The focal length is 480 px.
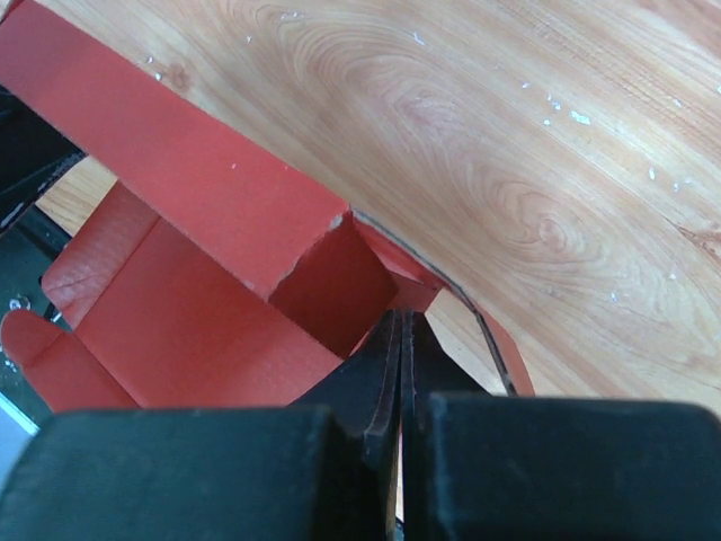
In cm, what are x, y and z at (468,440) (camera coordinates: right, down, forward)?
(0.7, 1.2, 3.2)

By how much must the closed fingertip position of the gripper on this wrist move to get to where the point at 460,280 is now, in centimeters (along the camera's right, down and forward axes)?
(4.1, -1.3, 7.6)

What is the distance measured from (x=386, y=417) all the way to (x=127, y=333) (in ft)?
0.513

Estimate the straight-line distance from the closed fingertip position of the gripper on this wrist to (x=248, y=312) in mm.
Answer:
56

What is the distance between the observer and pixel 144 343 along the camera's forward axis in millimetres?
194

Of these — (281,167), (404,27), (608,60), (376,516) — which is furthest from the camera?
(404,27)

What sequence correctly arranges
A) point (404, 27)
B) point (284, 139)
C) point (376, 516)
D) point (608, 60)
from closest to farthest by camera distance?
point (376, 516) → point (608, 60) → point (404, 27) → point (284, 139)

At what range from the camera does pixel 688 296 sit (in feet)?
0.638

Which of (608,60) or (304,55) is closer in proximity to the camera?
(608,60)

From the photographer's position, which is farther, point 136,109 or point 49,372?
point 49,372

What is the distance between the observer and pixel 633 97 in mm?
189

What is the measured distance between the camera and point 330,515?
41 mm

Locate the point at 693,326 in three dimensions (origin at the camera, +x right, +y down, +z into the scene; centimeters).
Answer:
(14.3, 2.4, 19.6)

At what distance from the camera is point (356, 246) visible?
0.307 feet

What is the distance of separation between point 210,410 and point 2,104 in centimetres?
15.1

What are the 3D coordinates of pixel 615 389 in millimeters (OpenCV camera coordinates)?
(116, 54, 211)

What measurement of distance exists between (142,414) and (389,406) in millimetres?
50

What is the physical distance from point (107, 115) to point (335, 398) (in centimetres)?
8.3

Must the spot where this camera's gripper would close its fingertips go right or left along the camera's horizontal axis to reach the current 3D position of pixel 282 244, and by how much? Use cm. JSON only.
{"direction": "left", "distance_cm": 2.0}

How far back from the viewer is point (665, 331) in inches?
7.86

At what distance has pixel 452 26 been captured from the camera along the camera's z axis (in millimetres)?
208

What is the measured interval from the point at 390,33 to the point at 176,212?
162mm

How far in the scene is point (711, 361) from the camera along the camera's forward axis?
0.196m

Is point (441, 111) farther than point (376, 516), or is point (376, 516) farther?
point (441, 111)

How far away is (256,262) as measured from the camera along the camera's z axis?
0.289 ft

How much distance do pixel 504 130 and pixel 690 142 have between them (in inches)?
2.96

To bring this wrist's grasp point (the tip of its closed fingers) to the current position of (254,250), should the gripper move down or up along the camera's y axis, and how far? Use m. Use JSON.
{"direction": "up", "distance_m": 0.021}
